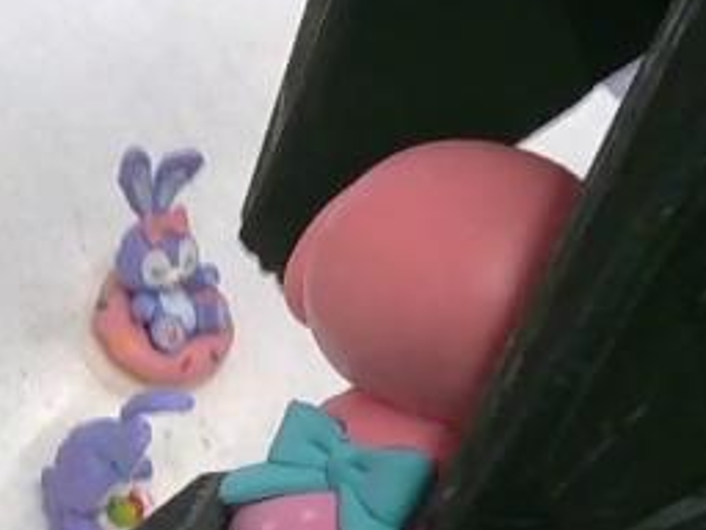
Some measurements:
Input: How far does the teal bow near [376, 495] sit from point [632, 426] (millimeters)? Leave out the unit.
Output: 32
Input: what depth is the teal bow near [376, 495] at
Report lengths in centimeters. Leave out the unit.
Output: 11.3
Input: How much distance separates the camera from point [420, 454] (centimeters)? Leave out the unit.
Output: 11.6
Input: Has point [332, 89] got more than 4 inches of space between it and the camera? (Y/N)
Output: Y
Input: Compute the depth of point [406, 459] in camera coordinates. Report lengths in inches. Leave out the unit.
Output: 4.5
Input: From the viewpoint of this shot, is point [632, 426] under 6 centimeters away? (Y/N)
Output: N
